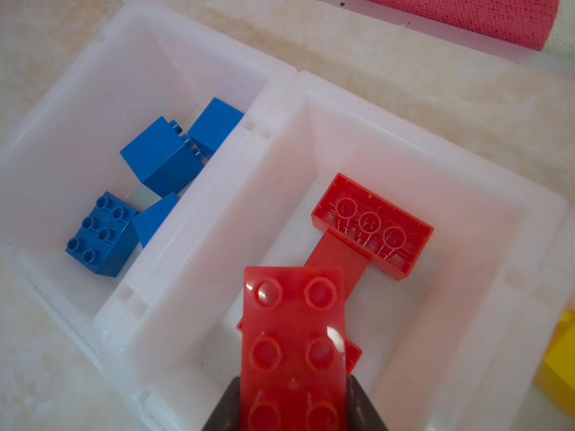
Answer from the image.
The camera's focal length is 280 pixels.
vertical distance from gripper axis to the long red brick located at (292, 339) (tool frame)?
(A) down 0.029 m (B) up 0.029 m
(B) up 0.029 m
